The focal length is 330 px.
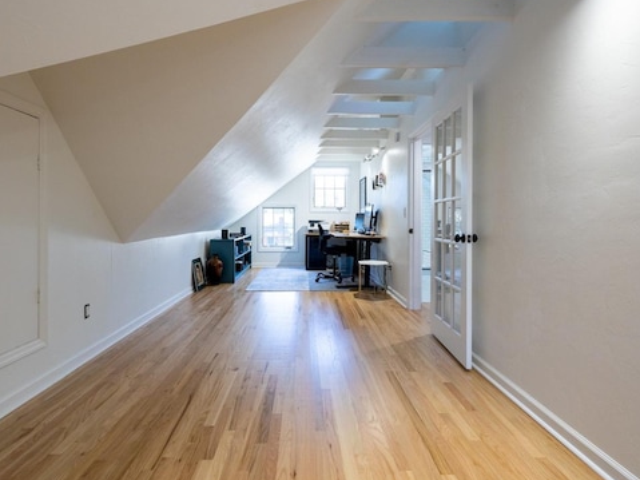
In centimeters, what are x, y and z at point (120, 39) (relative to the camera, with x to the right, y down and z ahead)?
(-74, -74, 115)

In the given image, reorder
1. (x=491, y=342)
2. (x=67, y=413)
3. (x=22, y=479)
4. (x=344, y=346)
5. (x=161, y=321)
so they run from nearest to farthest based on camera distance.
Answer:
(x=22, y=479) → (x=67, y=413) → (x=491, y=342) → (x=344, y=346) → (x=161, y=321)

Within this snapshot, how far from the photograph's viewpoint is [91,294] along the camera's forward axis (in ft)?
7.93

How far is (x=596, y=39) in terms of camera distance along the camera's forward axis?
1.34m

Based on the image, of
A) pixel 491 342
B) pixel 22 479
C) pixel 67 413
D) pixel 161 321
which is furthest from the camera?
pixel 161 321

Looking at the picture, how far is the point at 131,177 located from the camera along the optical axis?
2324 millimetres

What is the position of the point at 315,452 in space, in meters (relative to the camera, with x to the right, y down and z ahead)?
(-0.02, 0.91, 1.46)

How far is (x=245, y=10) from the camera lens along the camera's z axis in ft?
4.28

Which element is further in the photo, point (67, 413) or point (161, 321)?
point (161, 321)

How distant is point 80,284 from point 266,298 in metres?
2.35

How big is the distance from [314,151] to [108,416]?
4.55 meters

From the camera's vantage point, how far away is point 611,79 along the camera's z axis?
1.28 m

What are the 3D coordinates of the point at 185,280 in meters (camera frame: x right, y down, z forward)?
(-1.84, 0.53, 4.43)

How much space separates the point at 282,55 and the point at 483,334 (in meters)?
2.18

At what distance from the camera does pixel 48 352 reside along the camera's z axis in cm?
201

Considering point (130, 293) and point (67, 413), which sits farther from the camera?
point (130, 293)

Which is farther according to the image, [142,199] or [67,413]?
[142,199]

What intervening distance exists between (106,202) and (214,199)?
1.26 metres

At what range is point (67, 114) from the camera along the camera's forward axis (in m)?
1.94

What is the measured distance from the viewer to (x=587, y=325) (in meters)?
1.43

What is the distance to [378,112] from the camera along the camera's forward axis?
3728 mm

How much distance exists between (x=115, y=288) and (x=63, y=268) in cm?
66

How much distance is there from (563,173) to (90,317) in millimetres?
3078
